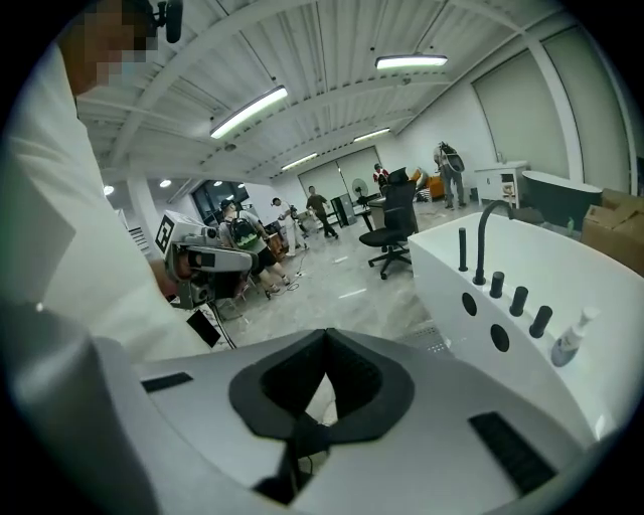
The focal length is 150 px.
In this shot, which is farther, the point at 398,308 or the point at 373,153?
the point at 373,153

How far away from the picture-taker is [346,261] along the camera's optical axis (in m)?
2.490

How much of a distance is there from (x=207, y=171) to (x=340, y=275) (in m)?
3.622

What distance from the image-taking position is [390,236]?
1.473 m

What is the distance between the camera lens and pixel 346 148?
4.635 metres

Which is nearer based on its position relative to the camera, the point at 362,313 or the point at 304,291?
the point at 362,313

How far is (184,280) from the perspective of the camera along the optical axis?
0.186 meters

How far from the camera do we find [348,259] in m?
2.554

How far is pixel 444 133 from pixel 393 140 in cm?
208.3

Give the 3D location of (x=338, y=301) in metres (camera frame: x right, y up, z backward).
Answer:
(0.148, -0.497, -1.627)

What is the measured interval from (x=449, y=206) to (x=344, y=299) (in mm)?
3295

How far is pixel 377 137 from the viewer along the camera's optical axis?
4511 mm

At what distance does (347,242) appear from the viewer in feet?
11.011

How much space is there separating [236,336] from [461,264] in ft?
7.455

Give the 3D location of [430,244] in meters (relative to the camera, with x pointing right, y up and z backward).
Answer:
(0.647, 0.067, -0.833)

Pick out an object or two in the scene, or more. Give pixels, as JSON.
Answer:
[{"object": "tub", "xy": [523, 303]}]

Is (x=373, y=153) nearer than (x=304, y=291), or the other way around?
(x=304, y=291)

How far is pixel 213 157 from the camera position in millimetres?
2360
